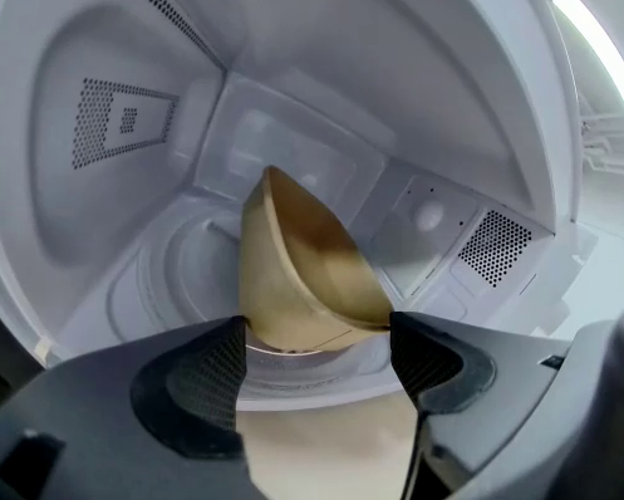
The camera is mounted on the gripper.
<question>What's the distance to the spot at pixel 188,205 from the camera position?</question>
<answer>I'd estimate 21.1 cm.</answer>
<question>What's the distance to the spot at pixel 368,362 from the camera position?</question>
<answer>I'd estimate 14.9 cm.</answer>
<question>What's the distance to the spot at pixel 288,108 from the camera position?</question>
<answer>I'd estimate 22.4 cm.</answer>
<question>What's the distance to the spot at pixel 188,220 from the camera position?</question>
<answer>I'd estimate 18.8 cm.</answer>
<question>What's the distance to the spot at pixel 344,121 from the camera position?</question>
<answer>I'd estimate 22.7 cm.</answer>
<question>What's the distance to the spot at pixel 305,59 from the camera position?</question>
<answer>I'd estimate 11.8 cm.</answer>
